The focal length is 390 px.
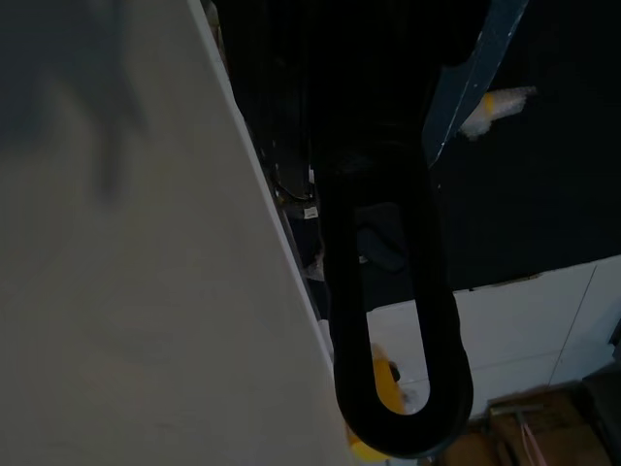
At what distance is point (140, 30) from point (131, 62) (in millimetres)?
55

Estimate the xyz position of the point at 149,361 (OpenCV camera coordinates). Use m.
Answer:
(-0.100, 0.076, 0.234)

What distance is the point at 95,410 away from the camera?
0.180 m

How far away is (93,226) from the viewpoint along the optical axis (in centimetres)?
21.6

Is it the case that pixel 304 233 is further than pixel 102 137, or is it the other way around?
pixel 304 233

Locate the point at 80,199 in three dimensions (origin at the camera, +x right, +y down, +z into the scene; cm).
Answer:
(-12.7, -2.1, 20.9)

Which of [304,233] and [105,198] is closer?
[105,198]

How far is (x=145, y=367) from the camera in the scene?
0.227 m

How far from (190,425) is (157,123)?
9.80 inches

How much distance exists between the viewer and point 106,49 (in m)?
0.287

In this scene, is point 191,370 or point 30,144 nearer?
point 30,144

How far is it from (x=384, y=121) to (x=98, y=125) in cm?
24.2

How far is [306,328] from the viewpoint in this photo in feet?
2.885

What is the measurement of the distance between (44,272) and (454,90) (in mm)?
182

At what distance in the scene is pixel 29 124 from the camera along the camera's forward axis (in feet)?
0.617

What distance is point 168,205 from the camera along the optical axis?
0.320 meters

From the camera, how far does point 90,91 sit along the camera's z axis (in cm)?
25.0

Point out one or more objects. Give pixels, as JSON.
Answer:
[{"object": "black loop grip", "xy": [393, 321]}]
